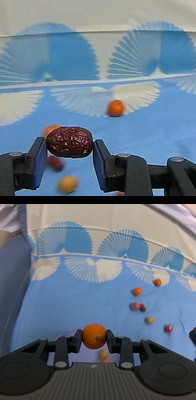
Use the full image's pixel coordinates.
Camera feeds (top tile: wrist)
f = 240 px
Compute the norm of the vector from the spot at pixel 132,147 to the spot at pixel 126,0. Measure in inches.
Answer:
15.1 inches
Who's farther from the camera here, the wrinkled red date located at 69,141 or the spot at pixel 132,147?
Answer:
the spot at pixel 132,147
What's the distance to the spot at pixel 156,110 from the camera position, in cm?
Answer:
50.8 centimetres
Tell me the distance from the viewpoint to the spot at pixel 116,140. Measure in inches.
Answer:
16.9 inches
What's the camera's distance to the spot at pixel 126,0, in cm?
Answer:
59.1 centimetres
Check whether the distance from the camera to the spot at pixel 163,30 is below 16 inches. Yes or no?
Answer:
no
